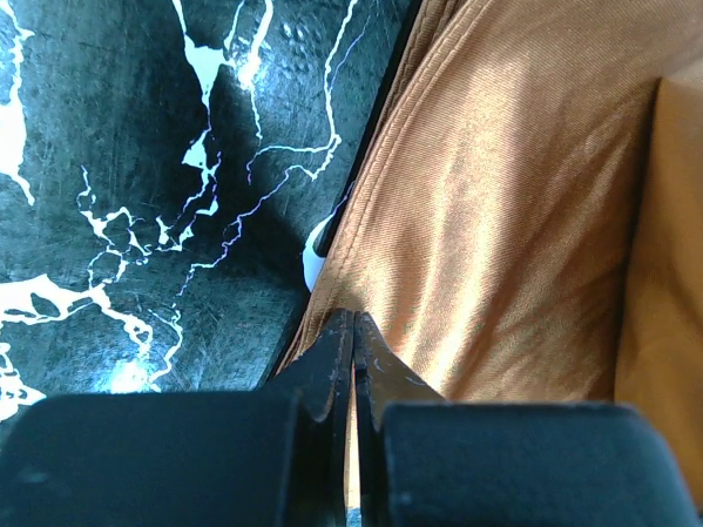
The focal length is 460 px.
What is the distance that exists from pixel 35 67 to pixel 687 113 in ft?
0.601

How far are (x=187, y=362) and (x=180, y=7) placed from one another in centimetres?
9.4

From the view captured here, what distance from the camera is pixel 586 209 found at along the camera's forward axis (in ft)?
0.552

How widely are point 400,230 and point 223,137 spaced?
0.059m

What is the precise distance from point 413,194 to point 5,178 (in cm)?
9.9

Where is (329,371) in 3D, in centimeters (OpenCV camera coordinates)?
(-0.5, 2.2, 9.5)

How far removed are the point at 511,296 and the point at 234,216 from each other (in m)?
0.111

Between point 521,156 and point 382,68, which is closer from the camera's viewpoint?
point 382,68

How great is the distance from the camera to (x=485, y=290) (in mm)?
168

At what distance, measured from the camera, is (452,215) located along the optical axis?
0.146 meters

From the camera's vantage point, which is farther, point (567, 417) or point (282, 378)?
point (282, 378)

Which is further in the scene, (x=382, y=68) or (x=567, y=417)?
(x=382, y=68)

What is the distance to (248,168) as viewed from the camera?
114 mm

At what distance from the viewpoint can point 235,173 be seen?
113mm

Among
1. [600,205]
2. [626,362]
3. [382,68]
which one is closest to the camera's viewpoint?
[382,68]

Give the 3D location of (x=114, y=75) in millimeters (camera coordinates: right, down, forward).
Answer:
(-48, -38, 93)

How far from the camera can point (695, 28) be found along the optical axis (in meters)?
0.147

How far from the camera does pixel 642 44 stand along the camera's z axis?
142mm

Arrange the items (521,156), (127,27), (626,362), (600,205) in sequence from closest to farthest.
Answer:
(127,27) → (521,156) → (600,205) → (626,362)

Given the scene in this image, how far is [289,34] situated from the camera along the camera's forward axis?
0.102 meters

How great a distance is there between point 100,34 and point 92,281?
5.7 centimetres

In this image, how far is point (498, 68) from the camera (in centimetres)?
12.6

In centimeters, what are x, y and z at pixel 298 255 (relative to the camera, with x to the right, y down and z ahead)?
(-1.5, -0.2, 13.3)
